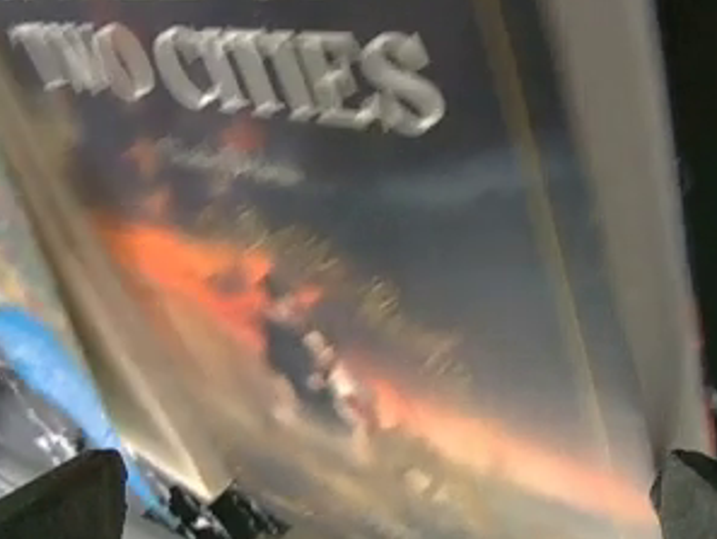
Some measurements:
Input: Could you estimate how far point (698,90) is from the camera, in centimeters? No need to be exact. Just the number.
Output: 12
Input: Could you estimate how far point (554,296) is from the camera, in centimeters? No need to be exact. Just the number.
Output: 13
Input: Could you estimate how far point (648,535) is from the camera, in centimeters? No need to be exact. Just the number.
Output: 15
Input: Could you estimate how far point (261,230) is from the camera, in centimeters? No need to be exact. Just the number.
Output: 17
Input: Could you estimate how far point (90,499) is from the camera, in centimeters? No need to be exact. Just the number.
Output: 13
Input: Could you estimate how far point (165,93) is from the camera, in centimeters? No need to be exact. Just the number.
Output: 17
